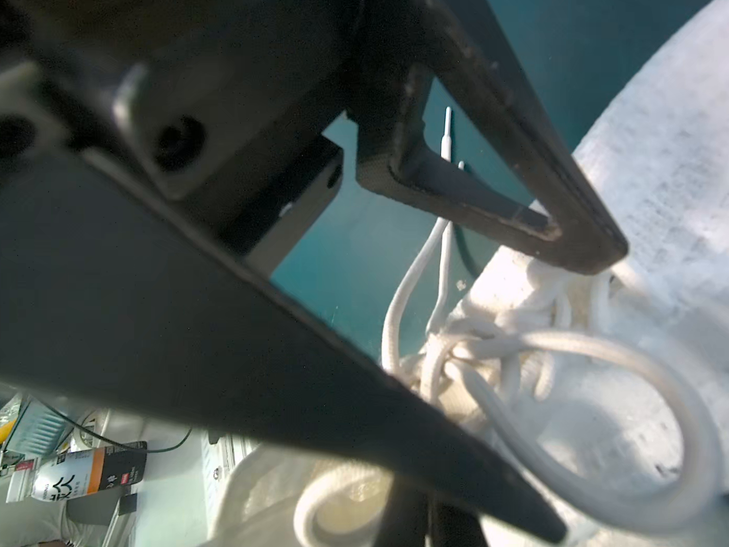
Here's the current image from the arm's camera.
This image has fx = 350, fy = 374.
Work out how far pixel [403, 24] is from the camera's viewpoint. [cm] A rough figure will do. 6 cm
camera to pixel [364, 109] distance pls
[cm] A rough figure will do. 9 cm
How far is pixel [672, 246] from me, looking through this camera (cm)? A rough figure will do. 8 cm
Estimate how far from the lens pixel [645, 207] is. [cm] A rough figure will do. 8 cm
Please tell me the depth of pixel [695, 263] as seen from the camera. [cm] A rough figure will do. 7 cm
